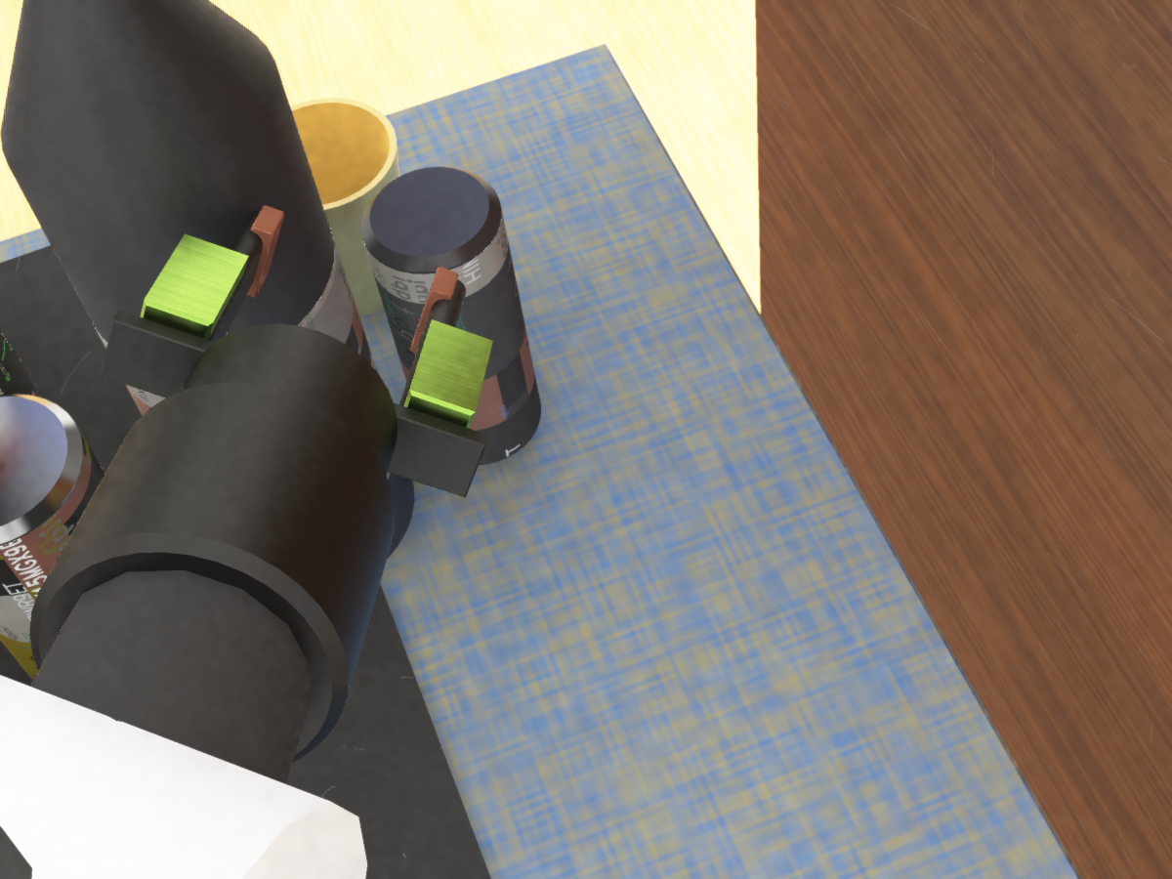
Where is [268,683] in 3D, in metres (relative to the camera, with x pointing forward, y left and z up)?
(0.341, 0.065, -0.050)

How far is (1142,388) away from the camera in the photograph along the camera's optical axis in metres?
0.612

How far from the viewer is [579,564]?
682 mm

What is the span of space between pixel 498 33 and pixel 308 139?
1.108m

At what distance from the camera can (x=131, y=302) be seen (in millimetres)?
530

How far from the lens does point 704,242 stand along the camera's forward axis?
2.542 ft

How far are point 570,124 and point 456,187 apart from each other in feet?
0.709

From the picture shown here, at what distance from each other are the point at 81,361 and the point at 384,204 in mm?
219

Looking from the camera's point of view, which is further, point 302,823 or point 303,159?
point 303,159

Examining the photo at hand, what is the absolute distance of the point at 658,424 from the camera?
71.8cm

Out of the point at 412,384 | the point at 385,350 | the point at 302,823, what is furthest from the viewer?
the point at 385,350

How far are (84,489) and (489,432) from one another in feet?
0.570

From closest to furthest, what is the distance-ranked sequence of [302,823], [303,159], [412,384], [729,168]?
[302,823]
[412,384]
[303,159]
[729,168]

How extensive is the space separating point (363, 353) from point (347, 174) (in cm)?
17.2

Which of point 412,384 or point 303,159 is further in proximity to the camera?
point 303,159

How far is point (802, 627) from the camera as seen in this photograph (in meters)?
0.655

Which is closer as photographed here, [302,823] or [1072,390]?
[302,823]

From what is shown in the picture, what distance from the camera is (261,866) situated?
10.97 inches

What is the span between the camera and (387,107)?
1.760 meters

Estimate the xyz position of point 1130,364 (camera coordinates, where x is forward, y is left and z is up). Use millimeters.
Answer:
(614, -201, 28)

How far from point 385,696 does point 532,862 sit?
0.091 m

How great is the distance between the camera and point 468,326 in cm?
63.6

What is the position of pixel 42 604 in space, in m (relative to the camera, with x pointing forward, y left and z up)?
(0.360, 0.117, -0.036)
